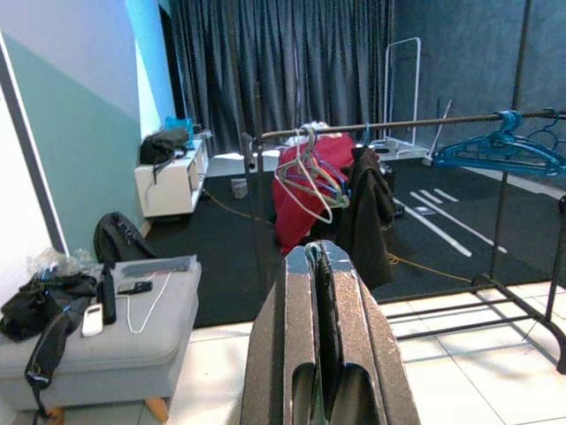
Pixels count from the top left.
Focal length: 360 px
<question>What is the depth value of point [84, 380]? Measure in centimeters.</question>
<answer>92.1 centimetres</answer>
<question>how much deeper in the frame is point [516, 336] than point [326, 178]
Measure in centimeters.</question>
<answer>31.0 centimetres</answer>
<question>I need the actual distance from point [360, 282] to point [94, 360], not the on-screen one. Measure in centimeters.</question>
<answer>100.3 centimetres</answer>
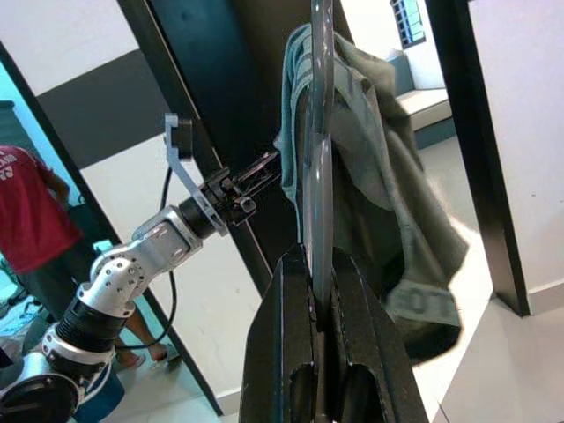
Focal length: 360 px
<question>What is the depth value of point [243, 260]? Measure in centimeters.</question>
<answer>101.6 centimetres</answer>
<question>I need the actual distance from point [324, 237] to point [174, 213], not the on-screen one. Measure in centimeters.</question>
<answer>31.0 centimetres</answer>
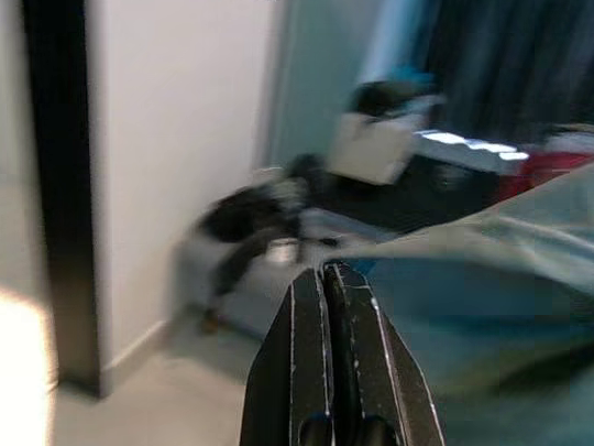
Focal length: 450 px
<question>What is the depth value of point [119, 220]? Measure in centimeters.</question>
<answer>86.6 centimetres</answer>
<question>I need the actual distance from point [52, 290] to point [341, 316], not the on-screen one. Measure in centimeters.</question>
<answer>96.7 centimetres</answer>
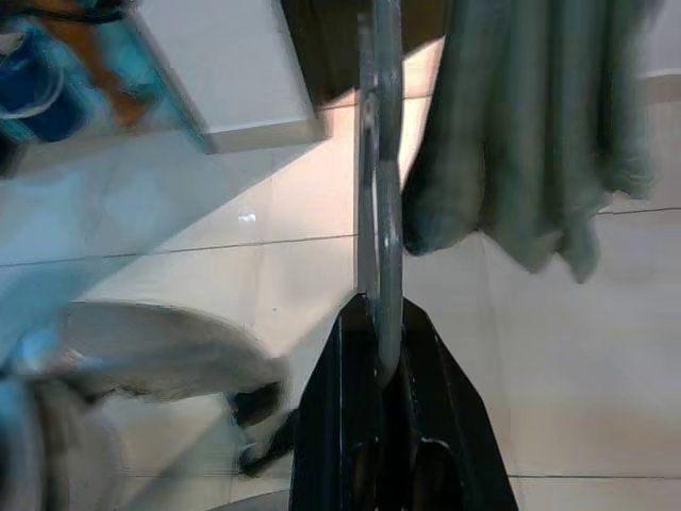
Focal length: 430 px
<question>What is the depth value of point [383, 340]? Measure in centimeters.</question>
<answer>7.4 centimetres</answer>
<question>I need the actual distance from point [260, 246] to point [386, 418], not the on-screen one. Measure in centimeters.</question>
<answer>100.2 centimetres</answer>
